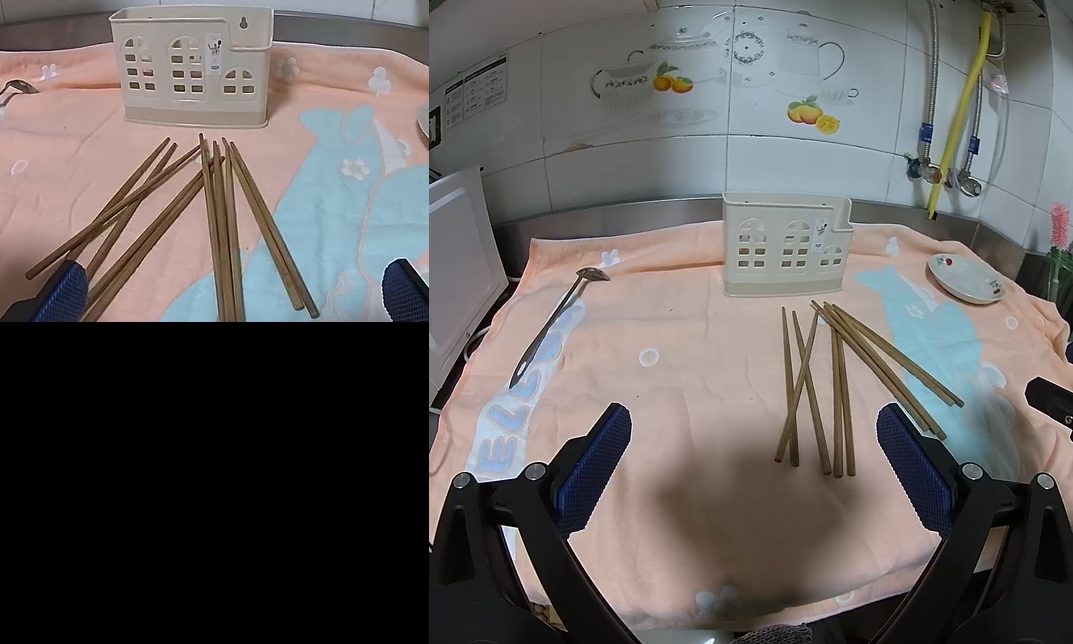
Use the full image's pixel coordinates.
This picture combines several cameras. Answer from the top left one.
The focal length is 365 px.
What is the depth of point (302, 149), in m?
0.426
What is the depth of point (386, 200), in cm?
35.1
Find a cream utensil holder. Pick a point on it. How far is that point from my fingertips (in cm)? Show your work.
Where the fingertips would meet: pixel (235, 261), depth ≈ 12.9 cm
Cream utensil holder: pixel (192, 67), depth ≈ 41.6 cm
Forward = object depth - fingertip depth = 41.6 - 12.9 = 28.7 cm
Right of the fingertips ≈ -4.8 cm
Down from the fingertips ≈ -14.6 cm
Total distance = √(forward² + right² + down²) = √(28.7² + (-4.8)² + (-14.6)²) = 32.6 cm
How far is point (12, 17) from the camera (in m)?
0.559
